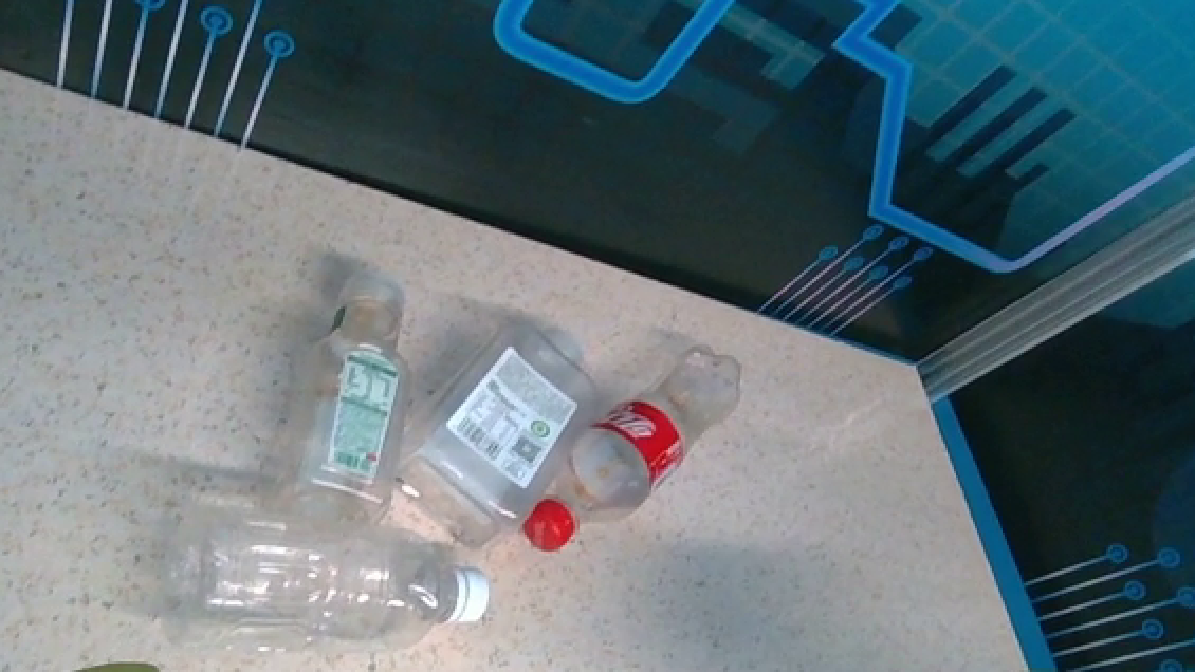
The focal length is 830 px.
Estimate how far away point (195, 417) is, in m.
0.451
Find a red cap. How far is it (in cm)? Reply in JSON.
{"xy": [550, 527], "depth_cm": 49.4}
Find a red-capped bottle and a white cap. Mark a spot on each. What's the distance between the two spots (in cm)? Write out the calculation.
Red-capped bottle: pixel (631, 451), depth ≈ 53.4 cm
White cap: pixel (474, 588), depth ≈ 45.0 cm
Difference in the image plane ≈ 11.6 cm
Depth difference = 53.4 - 45.0 = 8.4 cm
Total distance = √(difference in the image plane² + depth difference²) = √(11.6² + 8.4²) = 14.3 cm
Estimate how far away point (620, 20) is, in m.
0.522
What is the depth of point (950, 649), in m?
0.717
